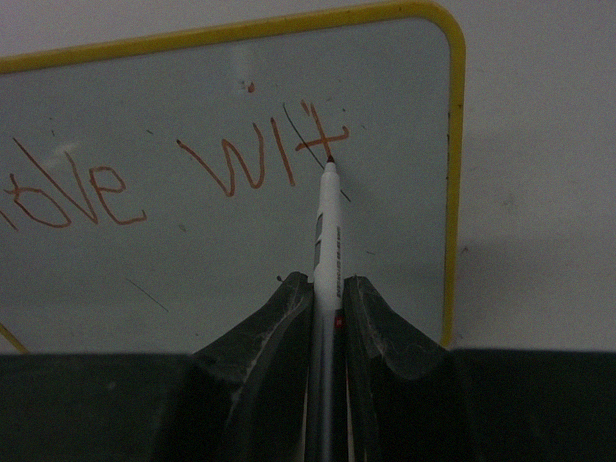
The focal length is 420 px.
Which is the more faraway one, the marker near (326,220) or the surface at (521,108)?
The surface at (521,108).
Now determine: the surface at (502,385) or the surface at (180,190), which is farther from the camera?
The surface at (180,190).
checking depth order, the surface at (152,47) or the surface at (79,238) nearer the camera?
The surface at (152,47).
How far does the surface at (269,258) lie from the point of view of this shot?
Approximately 0.222 meters.
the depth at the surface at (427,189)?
Approximately 0.181 meters.
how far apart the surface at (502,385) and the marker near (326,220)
Approximately 0.120 meters.
